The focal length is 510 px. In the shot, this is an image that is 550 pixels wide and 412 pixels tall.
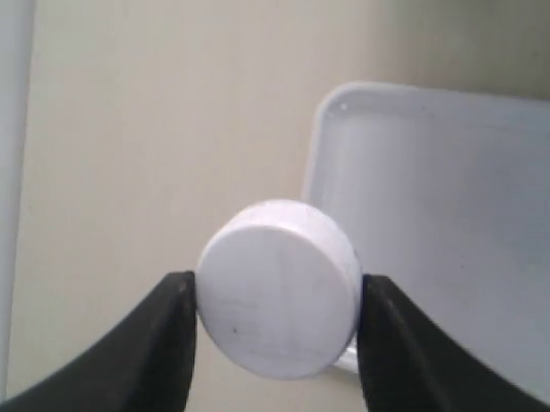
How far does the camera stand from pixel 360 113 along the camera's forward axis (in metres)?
0.34

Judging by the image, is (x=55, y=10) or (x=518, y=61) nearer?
(x=518, y=61)

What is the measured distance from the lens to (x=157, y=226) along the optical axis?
41.4 centimetres

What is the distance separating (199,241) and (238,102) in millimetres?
112

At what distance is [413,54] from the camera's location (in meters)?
0.32

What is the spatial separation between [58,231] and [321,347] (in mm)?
424

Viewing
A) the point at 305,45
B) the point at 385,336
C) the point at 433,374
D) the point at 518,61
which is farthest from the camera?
the point at 305,45

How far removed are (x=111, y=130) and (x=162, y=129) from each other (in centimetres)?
5.2

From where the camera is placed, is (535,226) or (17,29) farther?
(17,29)

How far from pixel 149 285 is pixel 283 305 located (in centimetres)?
34.3

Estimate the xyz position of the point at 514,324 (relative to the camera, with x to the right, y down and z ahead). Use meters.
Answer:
(0.144, 0.071, 0.314)

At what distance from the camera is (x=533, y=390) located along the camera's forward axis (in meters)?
0.32

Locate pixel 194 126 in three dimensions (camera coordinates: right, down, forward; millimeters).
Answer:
(-62, -61, 389)

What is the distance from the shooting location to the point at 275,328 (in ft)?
0.33

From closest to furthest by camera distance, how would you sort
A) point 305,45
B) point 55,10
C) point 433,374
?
point 433,374
point 305,45
point 55,10

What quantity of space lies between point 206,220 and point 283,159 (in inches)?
3.18

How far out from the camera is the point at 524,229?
0.30m

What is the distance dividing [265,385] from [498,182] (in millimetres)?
273

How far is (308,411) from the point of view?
6.7 centimetres

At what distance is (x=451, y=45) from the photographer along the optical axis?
310 millimetres

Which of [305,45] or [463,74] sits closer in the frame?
[463,74]

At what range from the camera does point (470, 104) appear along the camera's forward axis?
0.31 metres

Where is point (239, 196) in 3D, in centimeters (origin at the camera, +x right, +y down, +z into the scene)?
(-2.7, -0.7, 38.0)
